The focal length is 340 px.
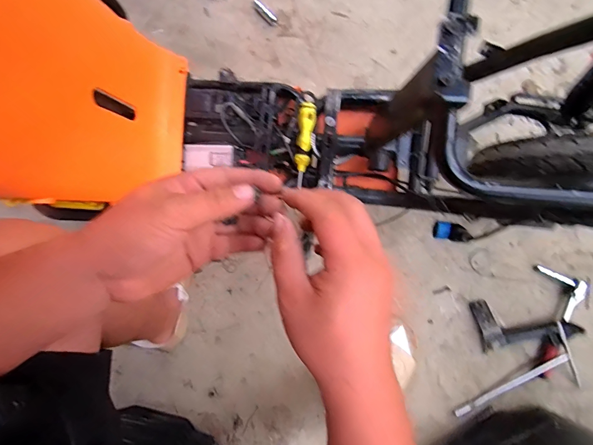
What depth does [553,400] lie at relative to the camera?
808 mm

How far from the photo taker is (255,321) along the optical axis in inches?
31.84

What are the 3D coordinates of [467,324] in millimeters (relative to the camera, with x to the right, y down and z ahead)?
(404, 241, 808)

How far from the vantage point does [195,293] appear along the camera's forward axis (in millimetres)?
821

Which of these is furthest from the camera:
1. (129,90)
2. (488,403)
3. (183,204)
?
(488,403)

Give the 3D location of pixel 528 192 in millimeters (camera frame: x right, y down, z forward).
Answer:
(206, -27, 302)

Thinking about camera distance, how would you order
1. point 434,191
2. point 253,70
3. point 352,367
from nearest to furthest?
point 352,367 → point 434,191 → point 253,70

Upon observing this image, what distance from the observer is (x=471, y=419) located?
30.76 inches

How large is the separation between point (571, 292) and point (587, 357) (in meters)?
0.178

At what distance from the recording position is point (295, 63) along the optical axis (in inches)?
37.53

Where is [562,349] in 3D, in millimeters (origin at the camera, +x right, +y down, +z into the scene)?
(605, 288, 775)

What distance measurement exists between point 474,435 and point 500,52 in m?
0.762

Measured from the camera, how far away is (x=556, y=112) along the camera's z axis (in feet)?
2.090

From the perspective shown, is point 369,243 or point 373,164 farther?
point 373,164

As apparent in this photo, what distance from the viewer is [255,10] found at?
3.238ft

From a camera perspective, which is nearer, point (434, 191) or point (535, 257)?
point (434, 191)

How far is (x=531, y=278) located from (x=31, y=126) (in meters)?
1.032

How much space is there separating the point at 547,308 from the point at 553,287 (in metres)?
0.055

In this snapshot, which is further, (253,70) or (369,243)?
(253,70)

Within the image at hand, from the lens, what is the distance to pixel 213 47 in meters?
0.981

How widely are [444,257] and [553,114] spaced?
1.203 feet

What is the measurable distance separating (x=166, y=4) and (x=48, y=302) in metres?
1.041

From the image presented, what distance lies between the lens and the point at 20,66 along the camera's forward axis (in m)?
0.377
